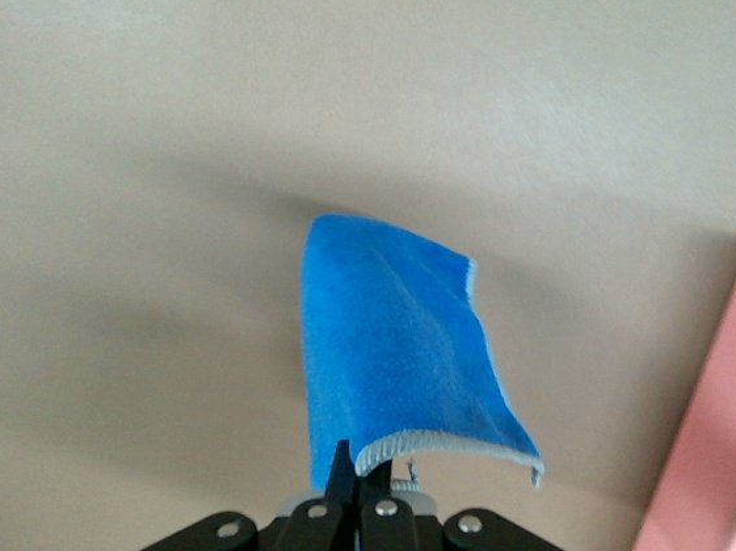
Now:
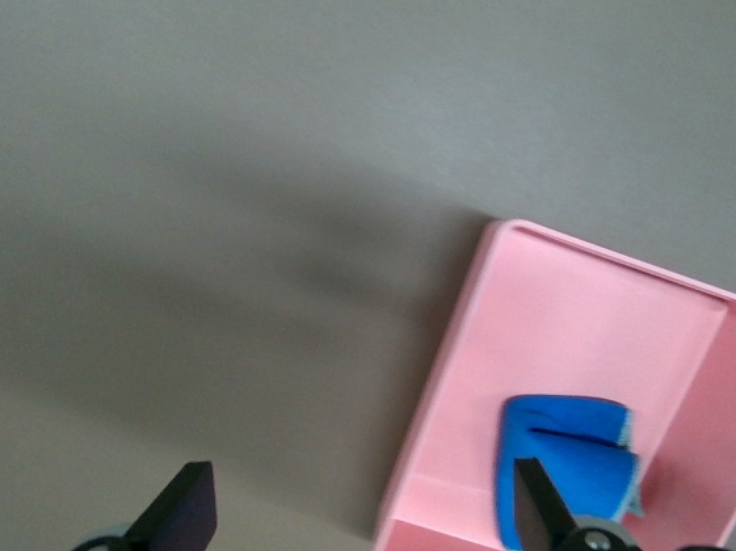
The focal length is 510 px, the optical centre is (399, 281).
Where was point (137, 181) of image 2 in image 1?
[297, 236]
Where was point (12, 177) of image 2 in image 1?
[156, 246]
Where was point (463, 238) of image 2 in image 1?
[713, 264]
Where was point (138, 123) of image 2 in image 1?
[295, 167]
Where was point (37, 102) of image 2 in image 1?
[178, 157]
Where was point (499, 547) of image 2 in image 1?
out of view
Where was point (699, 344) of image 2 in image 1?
out of view
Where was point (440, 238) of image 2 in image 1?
[681, 267]
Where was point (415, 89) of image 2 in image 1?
[643, 82]
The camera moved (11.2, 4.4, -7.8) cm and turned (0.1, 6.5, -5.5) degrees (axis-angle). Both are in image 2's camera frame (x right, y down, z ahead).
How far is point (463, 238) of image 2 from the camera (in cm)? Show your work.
In image 1: (713, 264)
Lens distortion: small
With the camera's turn undone = (713, 264) rotated by (-0.1, -6.5, 5.5) degrees = (638, 292)
Disparity in x = 638 − 463 = 175 px
Pixels from centre = 638 − 399 = 239 px
Depth = (focal length × move right − pixels from centre × move ahead) ÷ disparity = (510 × 11.2 − 239 × (-7.8)) ÷ 175 = (5712 − (-1864.2)) ÷ 175 = 7576.2 ÷ 175 = 43.3 cm
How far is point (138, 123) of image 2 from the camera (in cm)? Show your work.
In image 1: (295, 167)
Lens distortion: small
With the camera's turn undone = (295, 167) rotated by (-0.1, -6.5, 5.5) degrees = (245, 152)
Disparity in x = 245 − 138 = 107 px
Pixels from centre = 245 − 399 = -154 px
Depth = (focal length × move right − pixels from centre × move ahead) ÷ disparity = (510 × 11.2 − (-154) × (-7.8)) ÷ 107 = (5712 − 1201.2) ÷ 107 = 4510.8 ÷ 107 = 42.2 cm
